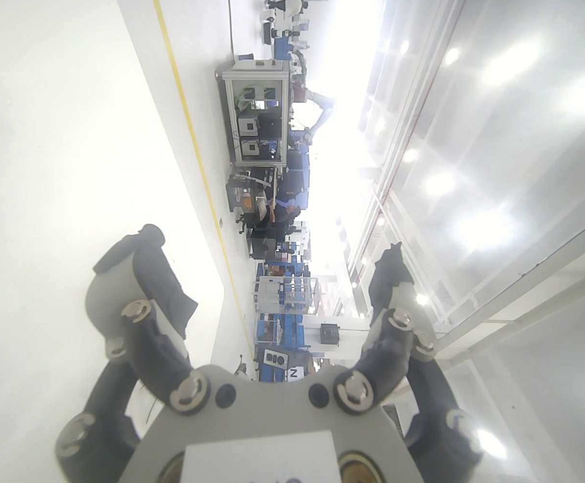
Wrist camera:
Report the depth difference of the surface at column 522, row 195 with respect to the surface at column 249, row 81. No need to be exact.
Around 2 feet deeper.
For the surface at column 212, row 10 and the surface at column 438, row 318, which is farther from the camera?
The surface at column 438, row 318, by depth.
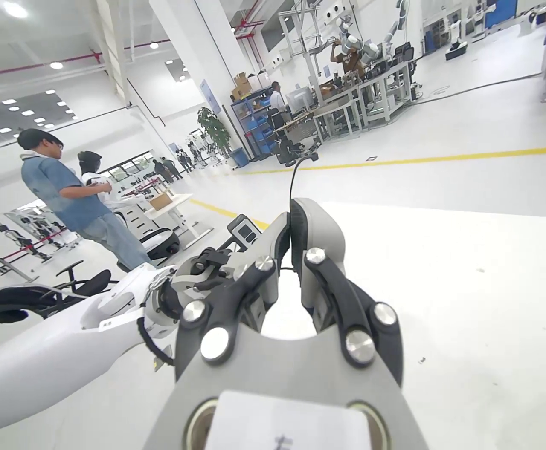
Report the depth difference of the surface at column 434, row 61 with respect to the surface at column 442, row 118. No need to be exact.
Around 7 feet deeper.
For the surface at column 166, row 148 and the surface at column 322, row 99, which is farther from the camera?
The surface at column 166, row 148, by depth.
